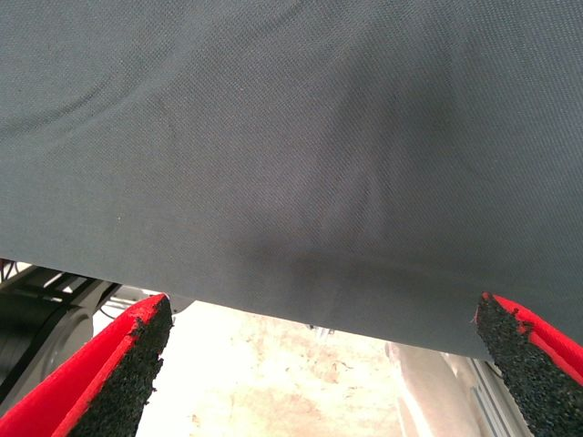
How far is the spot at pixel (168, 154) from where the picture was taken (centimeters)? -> 13.8 centimeters
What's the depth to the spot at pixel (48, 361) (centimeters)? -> 40.3 centimeters
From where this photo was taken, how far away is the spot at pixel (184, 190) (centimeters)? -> 14.6 centimeters
